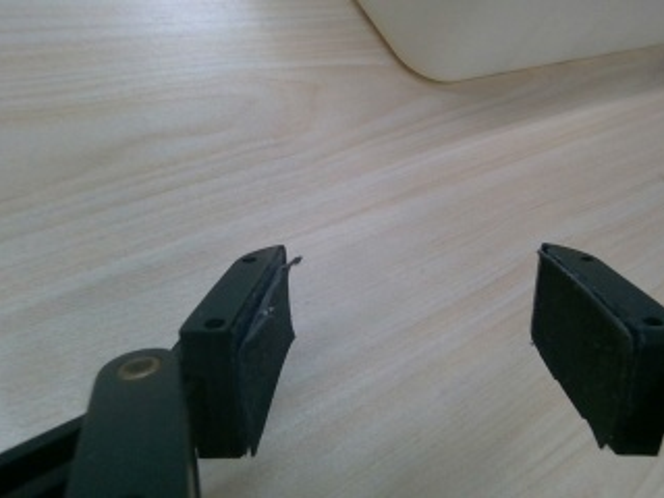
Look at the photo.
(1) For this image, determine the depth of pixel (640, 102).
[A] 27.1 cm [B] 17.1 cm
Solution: [A]
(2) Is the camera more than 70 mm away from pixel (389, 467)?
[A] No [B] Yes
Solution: [B]
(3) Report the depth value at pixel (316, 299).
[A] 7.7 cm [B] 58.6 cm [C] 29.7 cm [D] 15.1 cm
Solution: [D]
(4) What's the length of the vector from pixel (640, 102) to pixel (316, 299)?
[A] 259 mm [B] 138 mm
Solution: [A]
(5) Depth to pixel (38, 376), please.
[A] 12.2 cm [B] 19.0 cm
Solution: [A]
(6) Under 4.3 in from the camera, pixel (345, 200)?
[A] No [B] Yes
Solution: [A]
